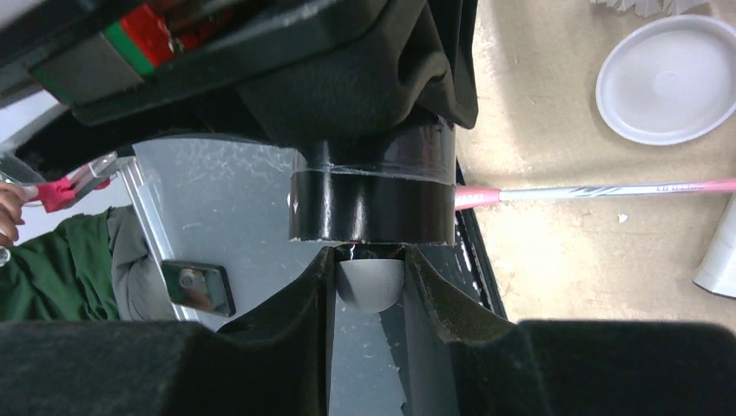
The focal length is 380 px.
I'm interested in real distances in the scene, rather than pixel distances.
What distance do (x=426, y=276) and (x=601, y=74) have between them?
18.8 cm

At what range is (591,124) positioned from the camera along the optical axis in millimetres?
236

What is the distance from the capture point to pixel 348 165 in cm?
12.1

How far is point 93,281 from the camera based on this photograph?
0.895 meters

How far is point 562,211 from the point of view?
260 millimetres

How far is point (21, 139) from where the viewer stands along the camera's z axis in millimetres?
89

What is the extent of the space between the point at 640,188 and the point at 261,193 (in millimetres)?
360

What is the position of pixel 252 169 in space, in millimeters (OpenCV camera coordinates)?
(-141, -52, 433)

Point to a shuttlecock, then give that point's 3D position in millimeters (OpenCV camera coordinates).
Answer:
[369,284], at (-2, 24, 130)

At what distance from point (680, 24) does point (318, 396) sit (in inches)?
9.78

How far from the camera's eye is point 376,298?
13.1 centimetres

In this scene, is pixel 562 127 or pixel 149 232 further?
pixel 149 232

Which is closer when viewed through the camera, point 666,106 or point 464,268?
point 666,106

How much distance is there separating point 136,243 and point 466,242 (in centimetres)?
87.3

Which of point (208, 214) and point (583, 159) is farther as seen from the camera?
point (208, 214)

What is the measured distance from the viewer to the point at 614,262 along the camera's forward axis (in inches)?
9.82

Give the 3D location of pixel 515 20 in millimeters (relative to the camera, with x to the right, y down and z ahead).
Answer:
(92, -127, 244)

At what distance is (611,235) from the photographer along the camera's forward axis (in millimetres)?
246
